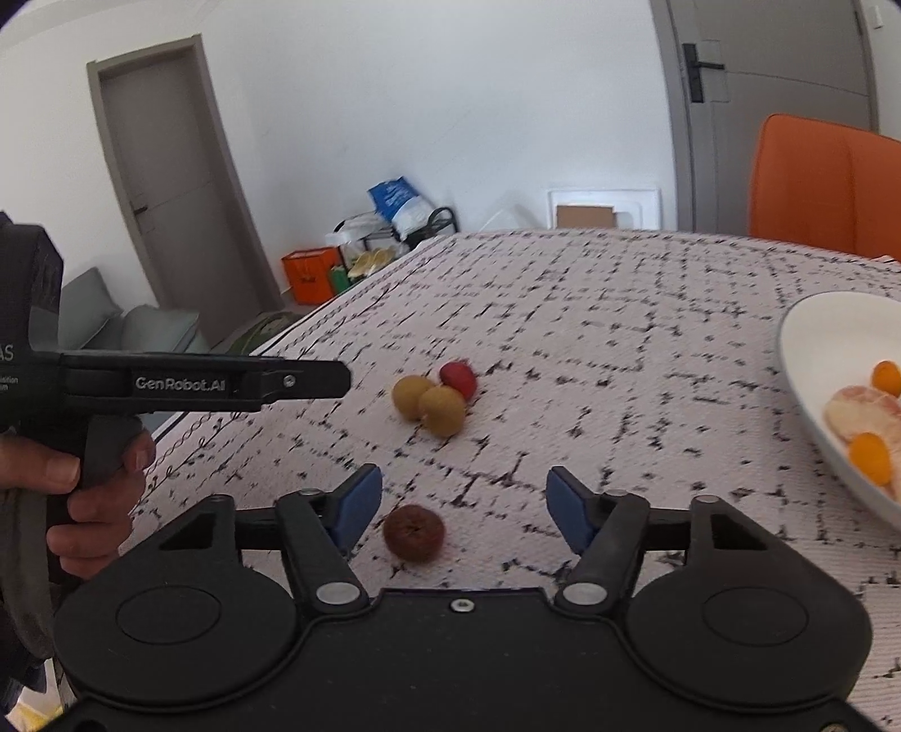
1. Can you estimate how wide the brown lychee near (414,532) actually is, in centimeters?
2.7 centimeters
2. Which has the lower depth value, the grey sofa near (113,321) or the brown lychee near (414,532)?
the brown lychee
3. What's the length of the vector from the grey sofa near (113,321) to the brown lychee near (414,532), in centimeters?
226.2 centimeters
